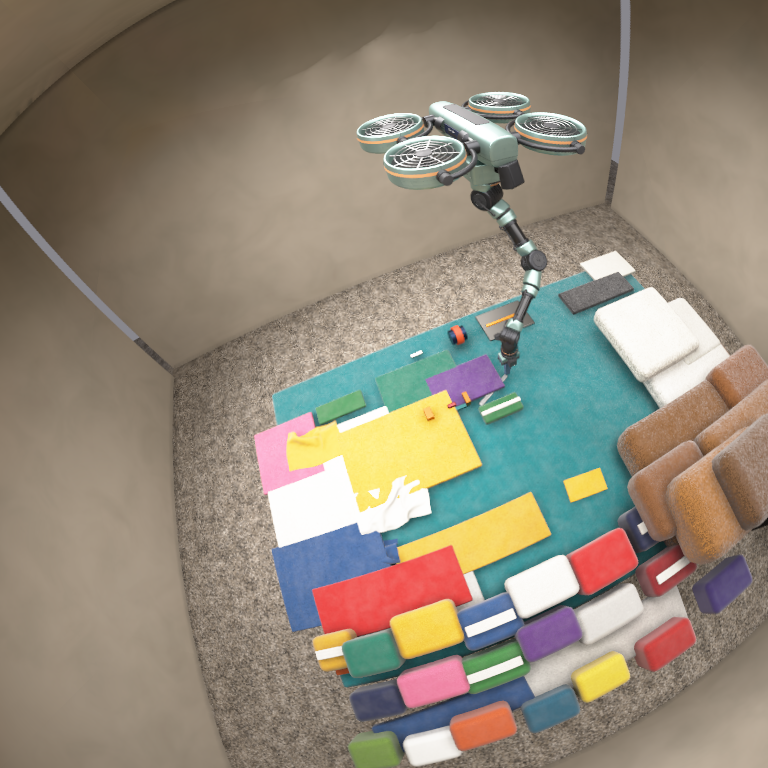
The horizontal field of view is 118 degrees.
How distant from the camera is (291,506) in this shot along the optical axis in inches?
55.98

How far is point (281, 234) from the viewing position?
2500mm

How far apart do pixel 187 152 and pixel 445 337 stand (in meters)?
1.93

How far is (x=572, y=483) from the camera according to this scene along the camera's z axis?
1227mm

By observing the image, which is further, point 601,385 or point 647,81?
point 647,81

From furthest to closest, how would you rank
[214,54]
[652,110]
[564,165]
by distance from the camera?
[564,165]
[652,110]
[214,54]

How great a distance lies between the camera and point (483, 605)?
39.88 inches

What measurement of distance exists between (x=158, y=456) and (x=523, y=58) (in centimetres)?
397.4

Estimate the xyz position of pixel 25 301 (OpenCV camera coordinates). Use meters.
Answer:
(-2.185, -0.503, 1.481)

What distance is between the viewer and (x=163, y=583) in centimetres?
190.0

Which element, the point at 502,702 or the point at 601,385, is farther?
the point at 601,385

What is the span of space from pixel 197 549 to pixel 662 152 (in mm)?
4664

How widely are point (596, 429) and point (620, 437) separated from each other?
0.13 metres

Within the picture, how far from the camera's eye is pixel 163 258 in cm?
228.0

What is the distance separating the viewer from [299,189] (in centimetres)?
225.9

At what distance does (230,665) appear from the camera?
1746 mm

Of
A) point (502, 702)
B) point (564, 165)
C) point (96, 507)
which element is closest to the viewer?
point (502, 702)

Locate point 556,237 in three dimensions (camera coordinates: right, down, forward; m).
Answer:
(1.549, -1.315, 2.924)

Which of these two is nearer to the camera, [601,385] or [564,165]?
[601,385]

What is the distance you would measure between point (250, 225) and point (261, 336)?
3.347 feet

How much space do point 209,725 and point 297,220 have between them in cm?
351.8

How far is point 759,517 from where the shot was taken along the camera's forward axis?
0.63m

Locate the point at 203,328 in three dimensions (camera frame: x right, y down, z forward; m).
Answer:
(-1.554, -0.478, 2.930)
